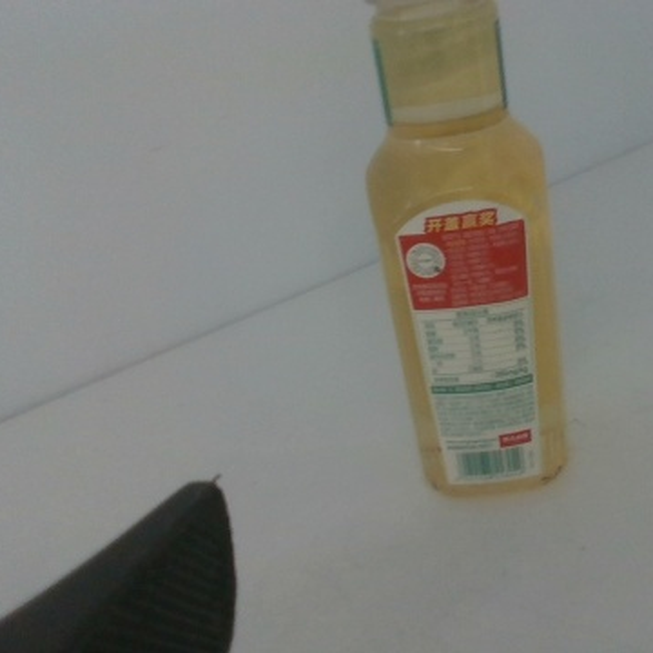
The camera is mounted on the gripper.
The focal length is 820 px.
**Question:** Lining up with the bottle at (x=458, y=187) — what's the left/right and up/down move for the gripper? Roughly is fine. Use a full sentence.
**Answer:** Getting the TCP in line with the bottle at (x=458, y=187) takes 0cm left and 2cm up.

